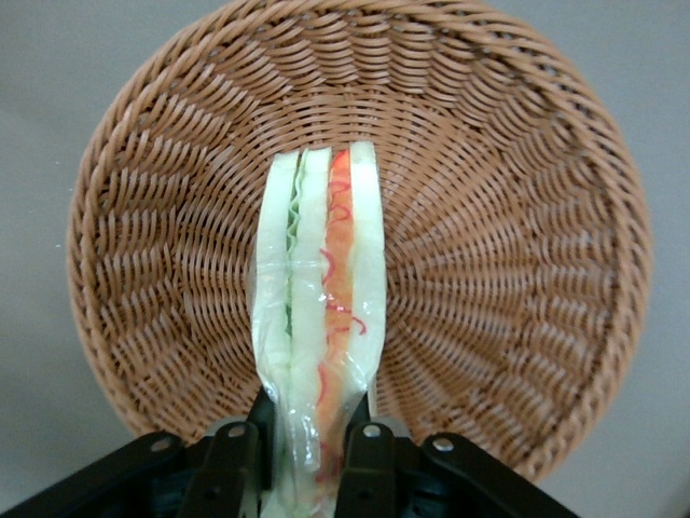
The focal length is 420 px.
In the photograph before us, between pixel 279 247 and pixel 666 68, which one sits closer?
pixel 279 247

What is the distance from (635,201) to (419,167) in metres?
0.106

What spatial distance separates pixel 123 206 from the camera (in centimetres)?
22.1

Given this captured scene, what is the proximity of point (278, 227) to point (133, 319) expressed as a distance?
135 millimetres

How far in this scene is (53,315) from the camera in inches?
11.02

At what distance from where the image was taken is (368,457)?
105mm

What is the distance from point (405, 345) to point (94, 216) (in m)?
0.188

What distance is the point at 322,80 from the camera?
0.225m

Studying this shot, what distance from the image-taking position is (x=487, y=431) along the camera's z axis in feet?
0.814

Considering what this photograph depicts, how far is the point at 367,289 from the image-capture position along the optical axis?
15.0 cm

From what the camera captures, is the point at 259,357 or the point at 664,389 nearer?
the point at 259,357

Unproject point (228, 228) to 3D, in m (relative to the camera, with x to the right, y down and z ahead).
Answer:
(-0.072, -0.022, 0.251)

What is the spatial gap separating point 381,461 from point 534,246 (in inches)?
7.25

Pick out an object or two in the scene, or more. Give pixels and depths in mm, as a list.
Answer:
- sandwich [321, 313]: 146 mm
- woven wicker basket [518, 216]: 241 mm

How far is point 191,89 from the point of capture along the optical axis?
202 millimetres

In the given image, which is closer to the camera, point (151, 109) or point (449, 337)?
point (151, 109)

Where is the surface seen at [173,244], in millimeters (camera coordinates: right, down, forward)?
(-106, -12, 254)

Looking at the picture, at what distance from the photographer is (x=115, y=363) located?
0.231m
